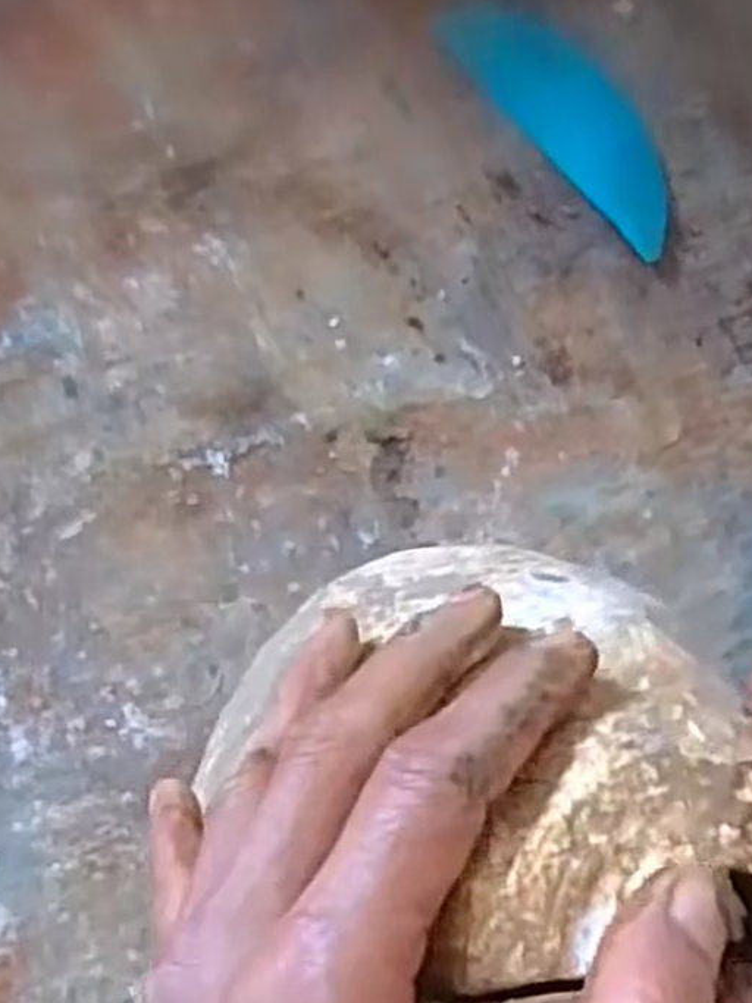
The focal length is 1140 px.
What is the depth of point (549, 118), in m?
0.45
